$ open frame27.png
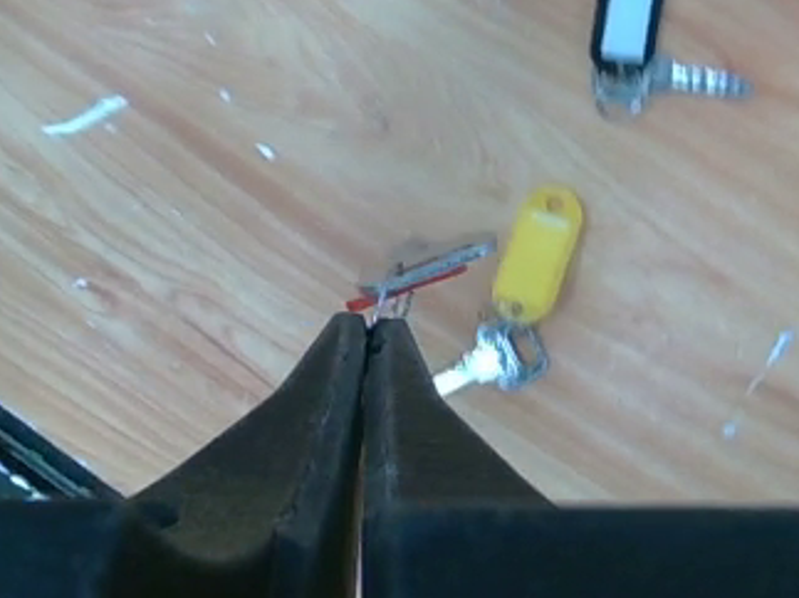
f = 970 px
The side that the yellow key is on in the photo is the right.
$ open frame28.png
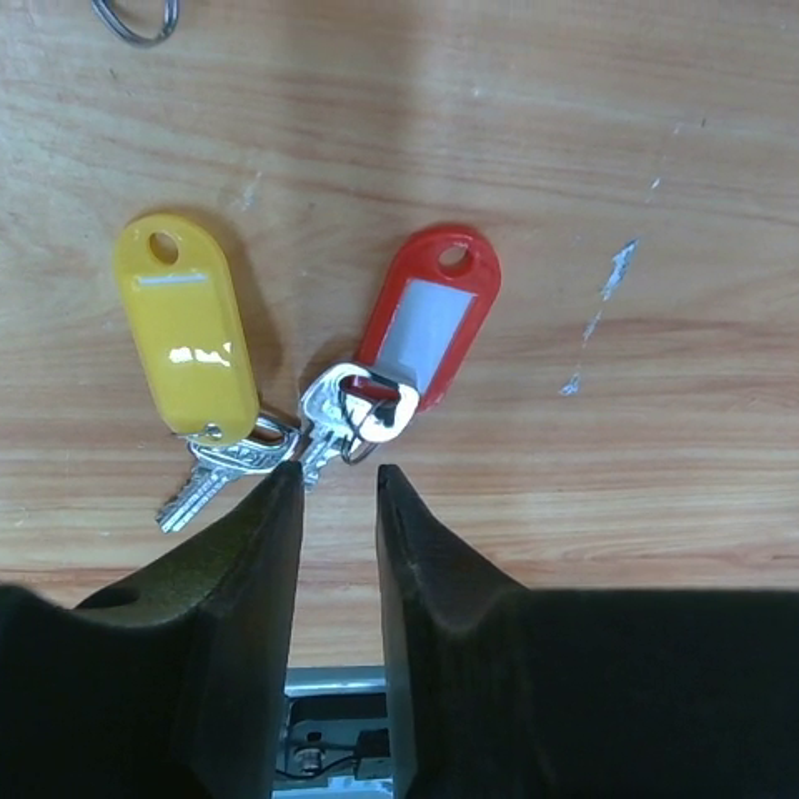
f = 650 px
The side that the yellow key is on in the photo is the left.
